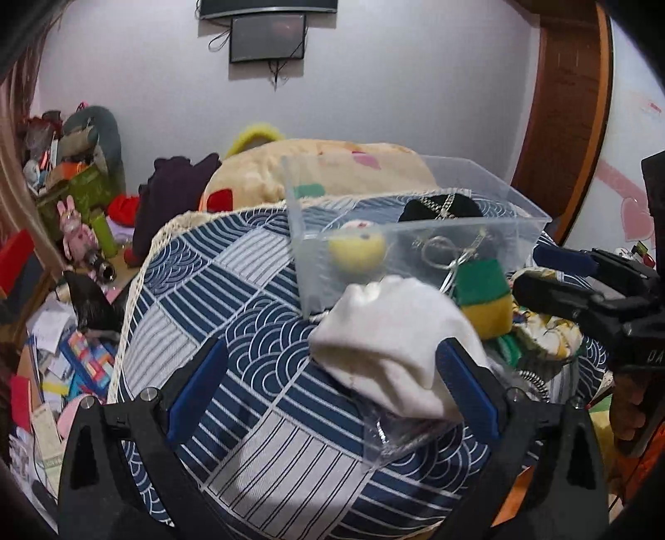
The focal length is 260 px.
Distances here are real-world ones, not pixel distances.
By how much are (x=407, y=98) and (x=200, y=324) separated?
1.711 meters

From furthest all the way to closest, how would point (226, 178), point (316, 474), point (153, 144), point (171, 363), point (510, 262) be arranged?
point (153, 144), point (226, 178), point (510, 262), point (171, 363), point (316, 474)

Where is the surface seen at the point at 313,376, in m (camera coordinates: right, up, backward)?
(-0.013, -0.072, -0.160)

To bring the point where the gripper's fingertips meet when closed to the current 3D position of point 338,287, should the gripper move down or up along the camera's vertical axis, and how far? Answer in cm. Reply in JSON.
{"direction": "up", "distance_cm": 2.2}

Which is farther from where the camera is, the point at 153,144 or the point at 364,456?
the point at 153,144

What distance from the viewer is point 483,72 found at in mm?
1211

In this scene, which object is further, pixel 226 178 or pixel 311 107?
pixel 311 107

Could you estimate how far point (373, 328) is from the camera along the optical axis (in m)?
0.125

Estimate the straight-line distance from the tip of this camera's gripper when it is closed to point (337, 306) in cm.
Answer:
2.9

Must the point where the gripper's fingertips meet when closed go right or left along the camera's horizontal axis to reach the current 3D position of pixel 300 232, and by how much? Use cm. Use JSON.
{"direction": "left", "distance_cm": 1.9}

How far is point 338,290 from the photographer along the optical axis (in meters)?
0.185

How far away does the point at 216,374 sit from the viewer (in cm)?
8.9

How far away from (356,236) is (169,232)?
0.279 m

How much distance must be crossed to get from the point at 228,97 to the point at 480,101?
5.711 feet

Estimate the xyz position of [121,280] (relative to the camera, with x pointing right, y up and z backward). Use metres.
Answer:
(-0.634, -0.034, -0.574)

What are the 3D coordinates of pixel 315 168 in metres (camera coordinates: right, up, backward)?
(-0.020, 0.113, -0.273)

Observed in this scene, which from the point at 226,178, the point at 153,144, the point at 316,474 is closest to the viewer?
the point at 316,474

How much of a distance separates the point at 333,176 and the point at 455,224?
0.167 meters

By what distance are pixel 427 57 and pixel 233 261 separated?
5.731ft

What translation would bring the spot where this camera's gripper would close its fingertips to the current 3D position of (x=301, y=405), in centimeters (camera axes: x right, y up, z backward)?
(-1.9, -5.1, -1.4)

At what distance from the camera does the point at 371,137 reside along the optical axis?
58.15 inches

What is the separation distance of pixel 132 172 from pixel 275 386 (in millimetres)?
1739

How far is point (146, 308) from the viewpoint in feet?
0.632

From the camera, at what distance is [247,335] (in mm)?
181

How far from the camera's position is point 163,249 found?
0.821 feet

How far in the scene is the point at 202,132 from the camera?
1.186 meters
